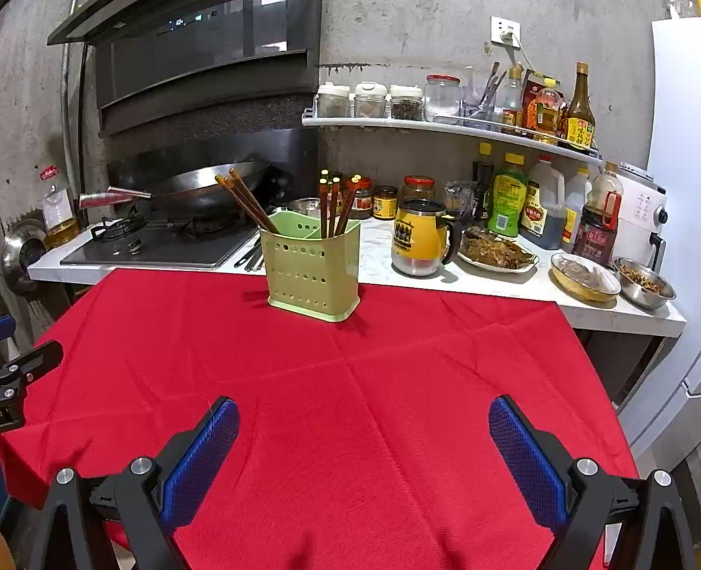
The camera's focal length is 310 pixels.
Q: distance from camera to the point at <555, 194> (millimetres)?
A: 709 millimeters
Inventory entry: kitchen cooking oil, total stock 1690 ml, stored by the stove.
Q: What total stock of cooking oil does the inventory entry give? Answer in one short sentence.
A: The entry gives a total stock of 1690 ml.
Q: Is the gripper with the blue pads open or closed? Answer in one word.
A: Open
Q: what depth is the yellow mug at <418, 244> at
(in millimetres)
A: 549 millimeters
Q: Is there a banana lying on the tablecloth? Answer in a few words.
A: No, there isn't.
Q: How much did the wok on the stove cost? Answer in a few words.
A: Can't tell from the photo.
Q: Work out which of the point at <202, 405> and the point at <342, 373> is closer to the camera.
A: the point at <202, 405>
